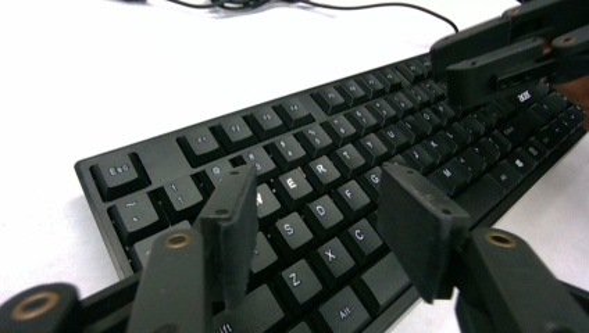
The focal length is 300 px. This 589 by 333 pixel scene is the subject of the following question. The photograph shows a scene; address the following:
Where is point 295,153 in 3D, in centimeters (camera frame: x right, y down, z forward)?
(0.1, -0.7, 15.4)

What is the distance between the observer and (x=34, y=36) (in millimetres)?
184

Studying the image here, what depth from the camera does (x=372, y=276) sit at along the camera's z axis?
13.0cm

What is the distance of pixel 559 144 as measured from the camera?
22.6 cm

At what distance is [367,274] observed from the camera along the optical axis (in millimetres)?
130

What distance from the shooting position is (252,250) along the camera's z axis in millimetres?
90

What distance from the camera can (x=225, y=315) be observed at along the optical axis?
0.348 feet

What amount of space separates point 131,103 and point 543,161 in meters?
0.277

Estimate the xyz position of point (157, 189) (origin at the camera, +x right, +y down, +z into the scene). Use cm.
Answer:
(-5.8, 1.0, 12.9)

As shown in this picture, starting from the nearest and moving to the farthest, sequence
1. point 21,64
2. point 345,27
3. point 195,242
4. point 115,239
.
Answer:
point 195,242
point 115,239
point 21,64
point 345,27

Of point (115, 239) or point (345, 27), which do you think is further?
point (345, 27)

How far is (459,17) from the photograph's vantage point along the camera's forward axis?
373 mm

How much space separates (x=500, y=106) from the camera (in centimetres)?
23.2

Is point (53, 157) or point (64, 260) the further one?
point (53, 157)

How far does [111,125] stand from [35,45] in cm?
8.0

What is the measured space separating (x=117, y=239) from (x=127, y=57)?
133 mm

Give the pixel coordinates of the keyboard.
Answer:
(361, 131)

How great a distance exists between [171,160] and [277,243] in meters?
0.062
